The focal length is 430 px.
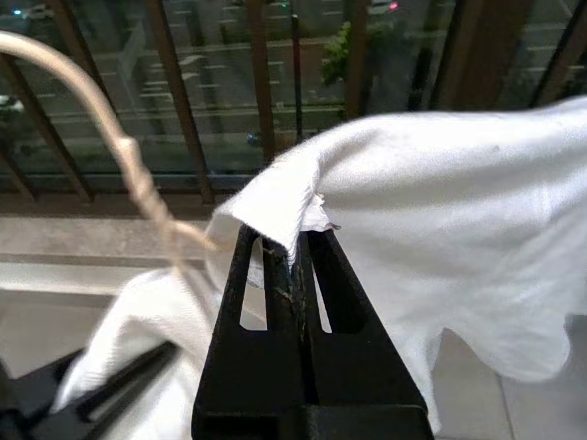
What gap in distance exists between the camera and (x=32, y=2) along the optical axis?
56.5cm

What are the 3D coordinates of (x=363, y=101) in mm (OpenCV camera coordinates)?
(104, -178, 657)

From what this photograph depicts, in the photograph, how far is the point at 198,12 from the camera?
57.4 centimetres

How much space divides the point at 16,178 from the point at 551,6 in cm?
93.1

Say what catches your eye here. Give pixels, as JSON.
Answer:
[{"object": "garment", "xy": [456, 194]}]

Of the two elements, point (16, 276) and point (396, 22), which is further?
point (16, 276)

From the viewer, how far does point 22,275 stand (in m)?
0.892

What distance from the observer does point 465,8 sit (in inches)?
20.90

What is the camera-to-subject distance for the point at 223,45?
611 millimetres

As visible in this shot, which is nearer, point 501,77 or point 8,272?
point 501,77

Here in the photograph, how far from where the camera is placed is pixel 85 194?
2.729ft

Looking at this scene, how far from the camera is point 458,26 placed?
21.79 inches

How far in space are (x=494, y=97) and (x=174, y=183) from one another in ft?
1.869

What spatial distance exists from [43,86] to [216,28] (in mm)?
334

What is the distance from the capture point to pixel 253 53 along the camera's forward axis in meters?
0.601

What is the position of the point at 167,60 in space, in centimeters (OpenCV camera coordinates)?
(-18.7, -23.8, 61.8)

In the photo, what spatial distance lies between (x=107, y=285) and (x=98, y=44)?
19.78 inches
